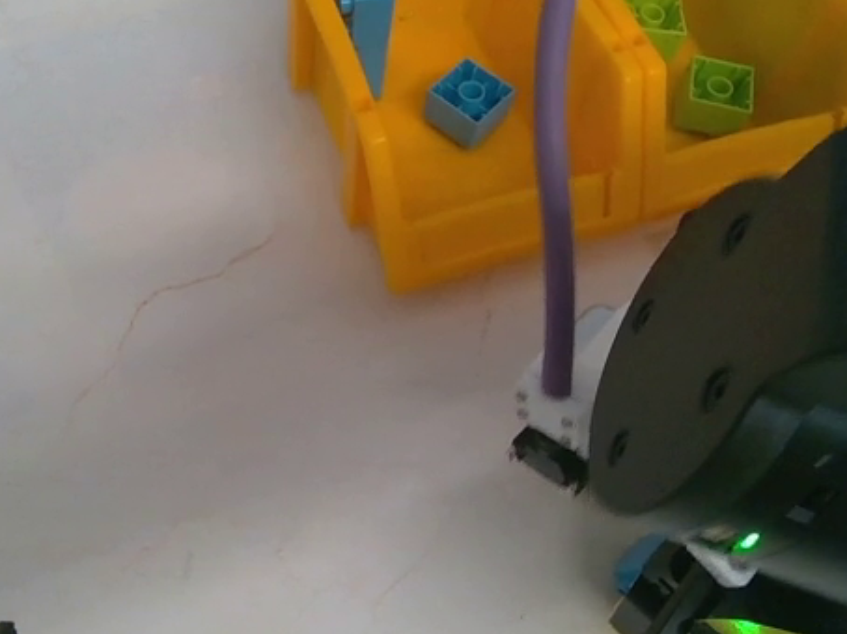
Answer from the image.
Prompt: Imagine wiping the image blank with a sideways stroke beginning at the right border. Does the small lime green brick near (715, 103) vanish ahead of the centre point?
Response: yes

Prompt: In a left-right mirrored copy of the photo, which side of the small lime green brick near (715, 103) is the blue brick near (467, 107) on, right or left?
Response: right

